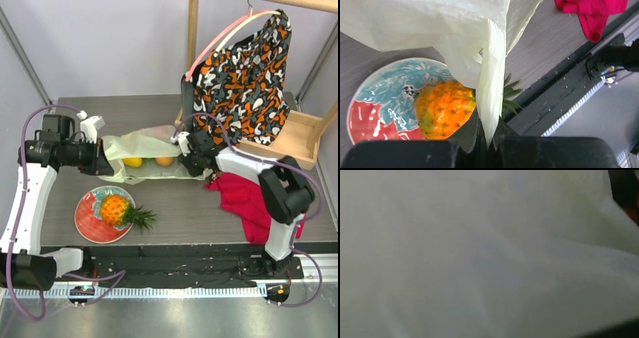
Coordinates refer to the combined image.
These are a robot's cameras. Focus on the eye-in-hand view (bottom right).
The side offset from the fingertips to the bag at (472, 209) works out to 2.6 centimeters left.
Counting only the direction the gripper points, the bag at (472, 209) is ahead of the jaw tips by 2.5 centimeters.
